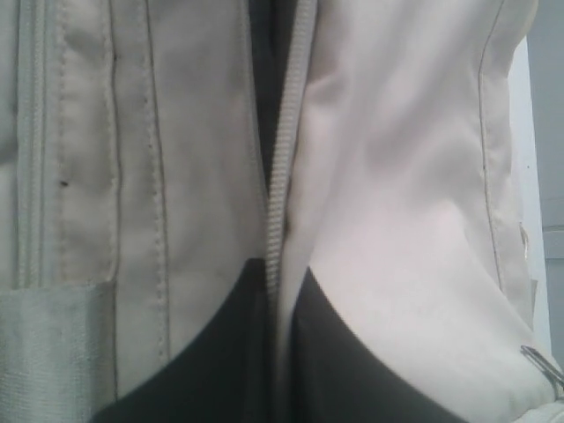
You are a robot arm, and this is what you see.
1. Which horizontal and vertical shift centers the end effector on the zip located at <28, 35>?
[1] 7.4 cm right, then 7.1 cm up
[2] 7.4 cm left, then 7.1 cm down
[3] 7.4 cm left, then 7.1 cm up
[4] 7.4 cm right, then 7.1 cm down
3
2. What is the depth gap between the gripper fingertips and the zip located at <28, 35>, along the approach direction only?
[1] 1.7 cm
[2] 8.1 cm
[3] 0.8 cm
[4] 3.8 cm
4
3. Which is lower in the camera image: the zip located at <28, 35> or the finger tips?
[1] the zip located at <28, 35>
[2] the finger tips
2
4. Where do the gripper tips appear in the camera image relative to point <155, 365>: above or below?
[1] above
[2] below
1
